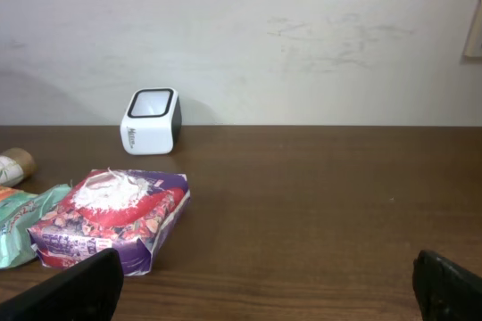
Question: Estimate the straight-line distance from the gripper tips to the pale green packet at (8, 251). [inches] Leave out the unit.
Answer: 12.5

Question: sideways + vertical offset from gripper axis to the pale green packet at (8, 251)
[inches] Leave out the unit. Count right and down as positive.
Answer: (-10.0, 5.1)

